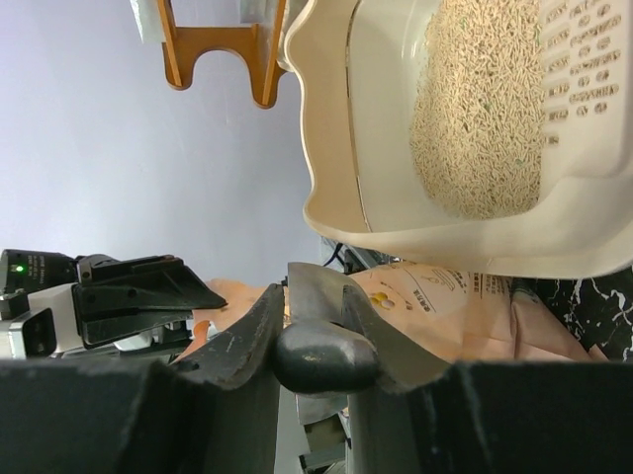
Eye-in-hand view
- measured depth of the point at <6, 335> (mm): 290
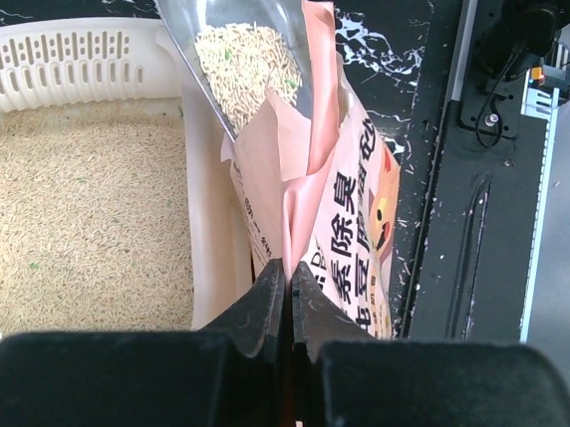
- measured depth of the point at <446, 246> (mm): 422
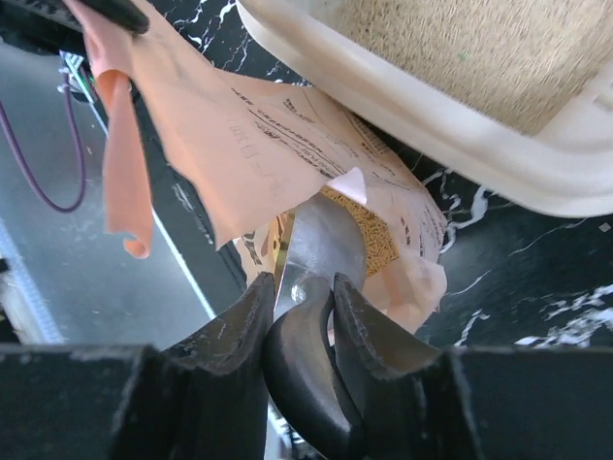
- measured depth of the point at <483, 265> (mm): 346
